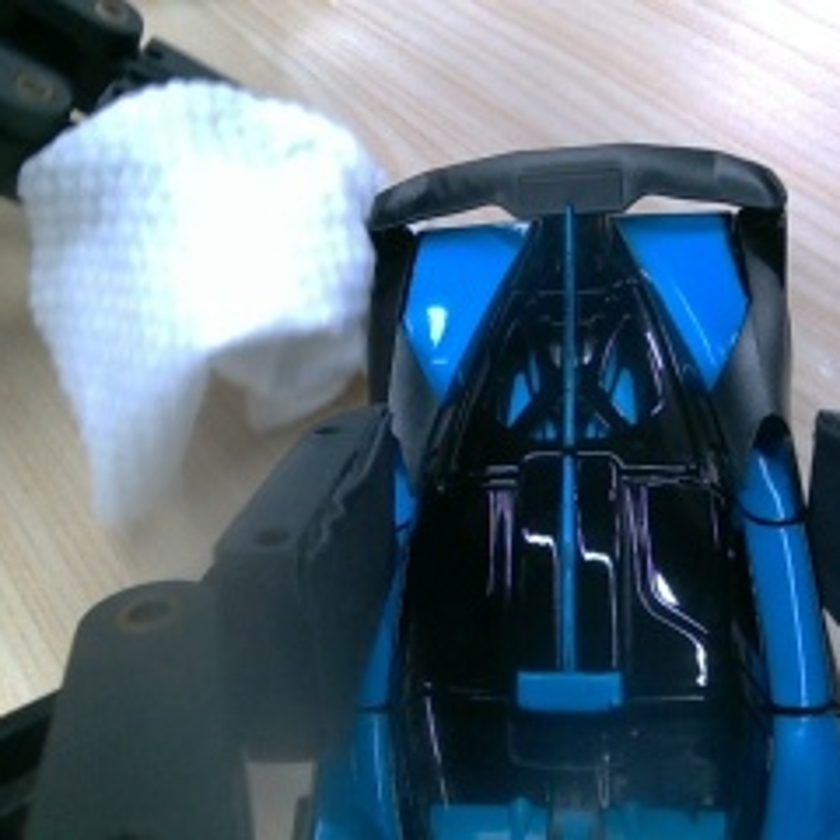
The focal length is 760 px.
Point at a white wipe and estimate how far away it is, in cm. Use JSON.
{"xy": [197, 197], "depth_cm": 11.4}
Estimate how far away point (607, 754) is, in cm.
8.3
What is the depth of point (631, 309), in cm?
11.2
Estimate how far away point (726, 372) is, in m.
0.105
